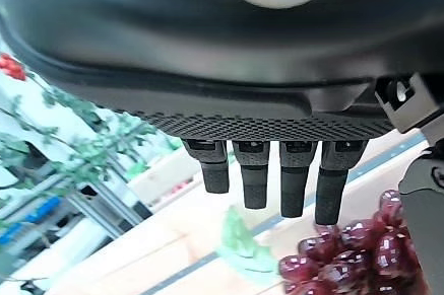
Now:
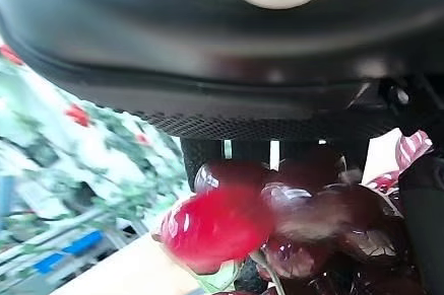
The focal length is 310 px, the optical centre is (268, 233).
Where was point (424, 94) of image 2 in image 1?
on the gripper
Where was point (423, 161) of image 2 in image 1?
on the gripper
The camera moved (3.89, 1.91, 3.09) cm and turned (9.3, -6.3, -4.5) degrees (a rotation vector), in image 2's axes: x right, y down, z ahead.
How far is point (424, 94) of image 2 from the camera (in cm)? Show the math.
In image 1: it moves with the camera, so can't triangulate
Depth by eye ≈ 5.9 cm
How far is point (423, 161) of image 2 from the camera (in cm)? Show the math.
In image 1: it moves with the camera, so can't triangulate
Depth by eye ≈ 6.9 cm
